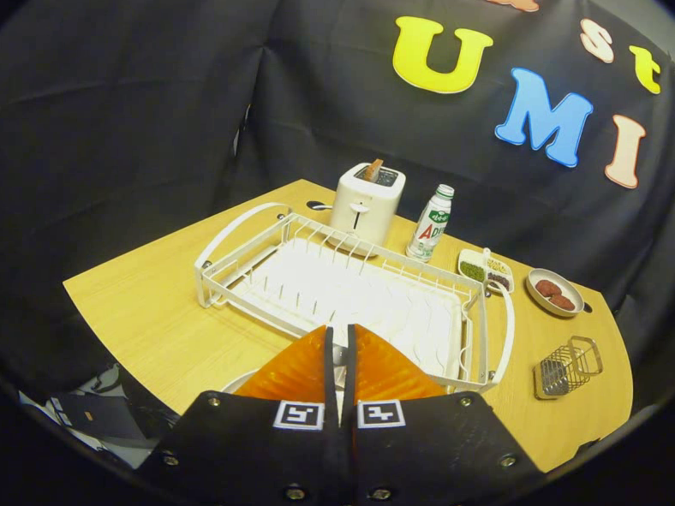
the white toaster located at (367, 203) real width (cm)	12
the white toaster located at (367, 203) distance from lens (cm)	51
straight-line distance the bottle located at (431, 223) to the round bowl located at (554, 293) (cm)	43
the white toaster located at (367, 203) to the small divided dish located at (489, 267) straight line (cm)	38
